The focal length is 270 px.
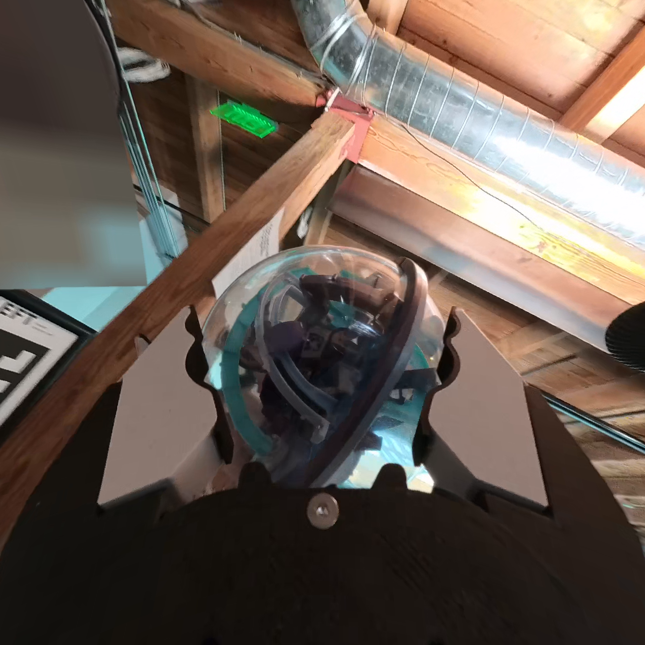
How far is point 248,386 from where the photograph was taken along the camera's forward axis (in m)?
0.123

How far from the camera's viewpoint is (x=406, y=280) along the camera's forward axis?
0.133 m

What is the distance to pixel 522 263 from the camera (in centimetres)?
169.8

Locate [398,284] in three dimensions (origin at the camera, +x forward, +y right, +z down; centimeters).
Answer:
(13.6, 3.8, -1.9)

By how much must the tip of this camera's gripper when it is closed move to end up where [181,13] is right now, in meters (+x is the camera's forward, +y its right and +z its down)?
(1.451, -0.833, -1.816)

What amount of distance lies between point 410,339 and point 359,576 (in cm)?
7.8

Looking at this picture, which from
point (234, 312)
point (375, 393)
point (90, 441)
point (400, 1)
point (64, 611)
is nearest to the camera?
point (64, 611)

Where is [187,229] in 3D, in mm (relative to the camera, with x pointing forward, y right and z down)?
(3943, -1965, -1358)

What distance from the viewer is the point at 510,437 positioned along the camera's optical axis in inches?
2.63

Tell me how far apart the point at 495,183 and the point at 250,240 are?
4.950 feet

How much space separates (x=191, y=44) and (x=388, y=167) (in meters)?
1.354

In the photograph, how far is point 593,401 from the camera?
3.163 m

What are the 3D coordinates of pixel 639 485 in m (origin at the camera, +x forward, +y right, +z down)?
(4.342, 5.080, 2.617)

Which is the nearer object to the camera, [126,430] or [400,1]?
[126,430]

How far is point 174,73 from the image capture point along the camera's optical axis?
2285mm

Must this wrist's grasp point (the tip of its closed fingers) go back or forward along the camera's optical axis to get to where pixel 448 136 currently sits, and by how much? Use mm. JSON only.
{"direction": "forward", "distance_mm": 1118}

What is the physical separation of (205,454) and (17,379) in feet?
2.249

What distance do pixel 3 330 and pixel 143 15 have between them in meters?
2.171

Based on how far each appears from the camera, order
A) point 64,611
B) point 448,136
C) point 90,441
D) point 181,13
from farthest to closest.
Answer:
point 181,13 → point 448,136 → point 90,441 → point 64,611

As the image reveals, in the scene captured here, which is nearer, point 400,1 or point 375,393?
point 375,393

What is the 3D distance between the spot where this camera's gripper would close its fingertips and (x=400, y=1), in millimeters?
2090

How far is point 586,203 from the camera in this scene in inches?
49.93

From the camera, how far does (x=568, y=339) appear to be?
9.366 feet

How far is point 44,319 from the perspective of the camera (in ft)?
1.653

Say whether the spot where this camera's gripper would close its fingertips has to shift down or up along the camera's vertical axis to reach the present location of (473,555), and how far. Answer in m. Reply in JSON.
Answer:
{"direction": "down", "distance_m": 0.053}

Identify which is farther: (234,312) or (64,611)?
(234,312)

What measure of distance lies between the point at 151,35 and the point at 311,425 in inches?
100.61
